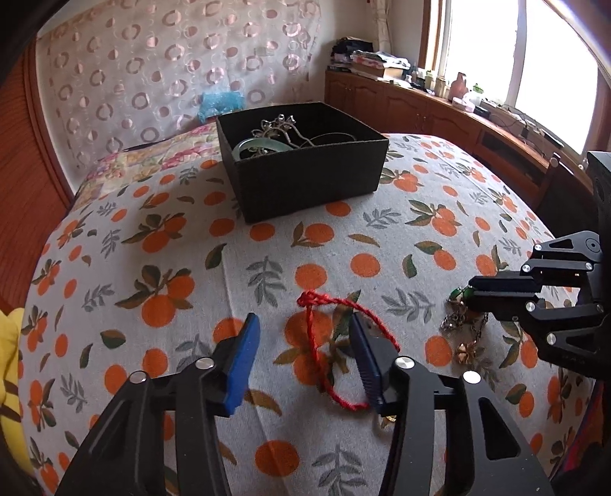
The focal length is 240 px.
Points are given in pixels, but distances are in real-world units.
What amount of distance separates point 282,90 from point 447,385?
7.232 ft

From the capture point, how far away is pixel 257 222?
0.597ft

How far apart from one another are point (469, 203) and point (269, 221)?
226 mm

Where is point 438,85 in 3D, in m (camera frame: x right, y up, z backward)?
(0.921, 1.200, -1.084)

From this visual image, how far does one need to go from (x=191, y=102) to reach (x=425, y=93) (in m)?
1.745

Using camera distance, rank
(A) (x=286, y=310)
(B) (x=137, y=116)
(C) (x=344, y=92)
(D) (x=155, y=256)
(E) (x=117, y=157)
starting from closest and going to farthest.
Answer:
(A) (x=286, y=310), (D) (x=155, y=256), (E) (x=117, y=157), (B) (x=137, y=116), (C) (x=344, y=92)

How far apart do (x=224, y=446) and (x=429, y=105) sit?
5.245 ft

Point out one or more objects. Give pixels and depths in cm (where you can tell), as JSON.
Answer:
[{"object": "wooden cabinet run", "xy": [420, 107], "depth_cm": 109.7}, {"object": "bright window", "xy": [515, 57]}, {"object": "patterned curtain", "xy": [172, 68]}]

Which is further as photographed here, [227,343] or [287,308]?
[287,308]

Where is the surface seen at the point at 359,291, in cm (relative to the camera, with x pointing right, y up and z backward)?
(3.5, -2.0, -14.6)

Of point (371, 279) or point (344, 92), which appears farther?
point (344, 92)

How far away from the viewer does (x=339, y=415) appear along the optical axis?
0.325 feet

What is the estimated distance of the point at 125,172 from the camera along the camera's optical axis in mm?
819

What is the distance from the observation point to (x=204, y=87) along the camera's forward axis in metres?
1.382

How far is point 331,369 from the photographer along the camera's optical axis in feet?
0.378

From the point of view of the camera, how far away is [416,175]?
244 millimetres

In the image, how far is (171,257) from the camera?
0.158 metres

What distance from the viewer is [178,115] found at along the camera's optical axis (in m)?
1.432
